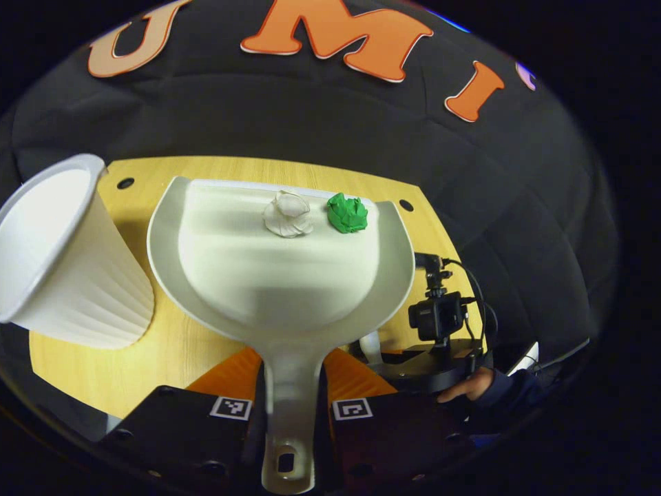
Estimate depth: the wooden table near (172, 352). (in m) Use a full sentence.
Seen from the camera, the wooden table near (172, 352) lies at a depth of 0.22 m.

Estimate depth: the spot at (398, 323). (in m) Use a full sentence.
Seen from the camera, the spot at (398, 323) lies at a depth of 0.40 m.

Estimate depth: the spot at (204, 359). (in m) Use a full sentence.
Seen from the camera, the spot at (204, 359) lies at a depth of 0.24 m.

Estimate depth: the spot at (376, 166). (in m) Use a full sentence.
Seen from the camera, the spot at (376, 166) lies at a depth of 0.70 m.

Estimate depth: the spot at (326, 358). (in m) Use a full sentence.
Seen from the camera, the spot at (326, 358) lies at a depth of 0.11 m.

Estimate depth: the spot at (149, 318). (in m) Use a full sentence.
Seen from the camera, the spot at (149, 318) lies at a depth of 0.23 m.

